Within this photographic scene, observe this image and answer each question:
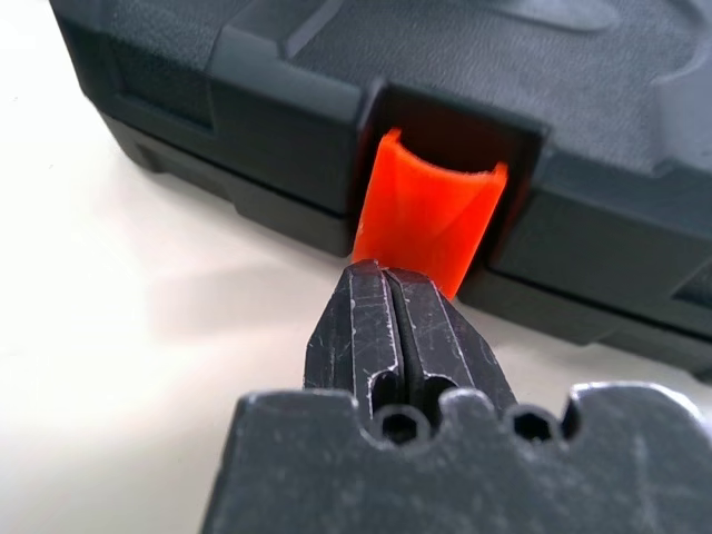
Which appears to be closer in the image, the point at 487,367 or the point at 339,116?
the point at 487,367

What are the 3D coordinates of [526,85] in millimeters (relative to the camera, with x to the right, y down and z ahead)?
(37, -38, 92)

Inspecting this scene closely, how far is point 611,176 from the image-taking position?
0.276ft

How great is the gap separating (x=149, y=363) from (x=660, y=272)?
12.6cm

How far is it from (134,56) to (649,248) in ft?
0.403

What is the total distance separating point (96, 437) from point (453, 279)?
9.8 cm

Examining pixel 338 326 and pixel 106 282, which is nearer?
pixel 338 326

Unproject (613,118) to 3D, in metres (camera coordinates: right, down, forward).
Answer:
(0.054, -0.030, 0.090)

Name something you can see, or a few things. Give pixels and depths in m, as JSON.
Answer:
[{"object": "small orange latch", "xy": [429, 211], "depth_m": 0.096}]

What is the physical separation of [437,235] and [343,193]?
2.5cm

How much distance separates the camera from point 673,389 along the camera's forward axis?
12.5 cm

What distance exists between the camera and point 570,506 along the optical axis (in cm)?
3.8

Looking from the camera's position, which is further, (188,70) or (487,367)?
(188,70)

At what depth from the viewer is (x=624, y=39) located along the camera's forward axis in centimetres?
10.4

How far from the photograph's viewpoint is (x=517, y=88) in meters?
0.092

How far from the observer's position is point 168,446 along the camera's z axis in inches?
4.27

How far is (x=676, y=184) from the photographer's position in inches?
3.30

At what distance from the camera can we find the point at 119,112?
12.2cm
